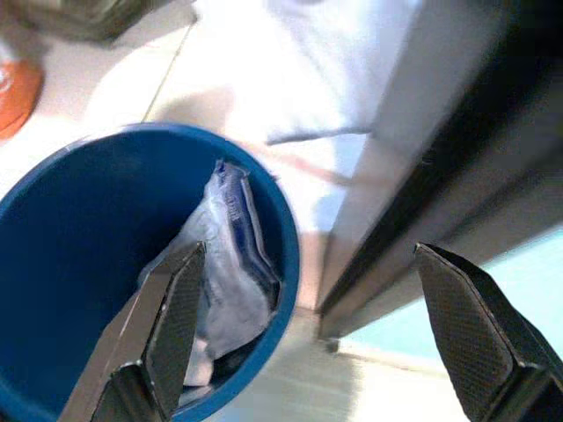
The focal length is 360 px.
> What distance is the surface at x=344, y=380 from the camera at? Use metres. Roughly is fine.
around 0.53 m
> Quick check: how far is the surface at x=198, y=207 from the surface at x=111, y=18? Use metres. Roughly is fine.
around 0.60 m
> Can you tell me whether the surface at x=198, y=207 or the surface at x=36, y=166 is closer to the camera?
the surface at x=36, y=166
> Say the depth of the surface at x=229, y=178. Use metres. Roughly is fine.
around 0.38 m
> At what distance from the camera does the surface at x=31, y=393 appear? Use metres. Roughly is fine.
around 0.29 m
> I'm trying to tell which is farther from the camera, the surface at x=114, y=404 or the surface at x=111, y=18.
the surface at x=111, y=18
